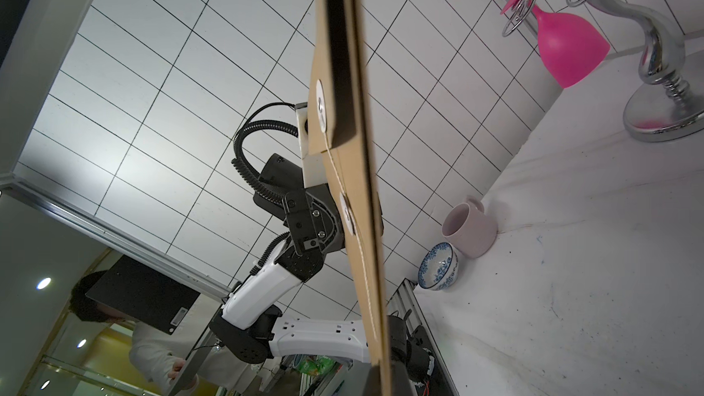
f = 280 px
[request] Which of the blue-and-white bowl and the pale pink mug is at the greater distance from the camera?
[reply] The blue-and-white bowl
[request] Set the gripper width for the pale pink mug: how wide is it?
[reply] Around 12.4 cm
